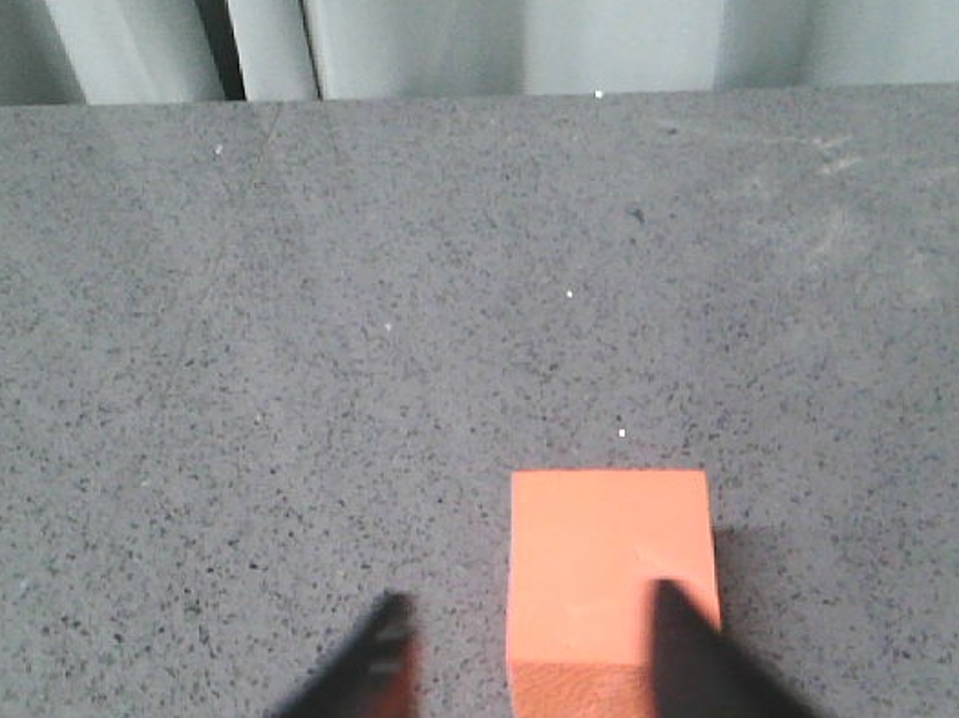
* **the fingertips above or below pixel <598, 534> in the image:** Below.
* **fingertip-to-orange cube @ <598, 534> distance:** 147 millimeters.
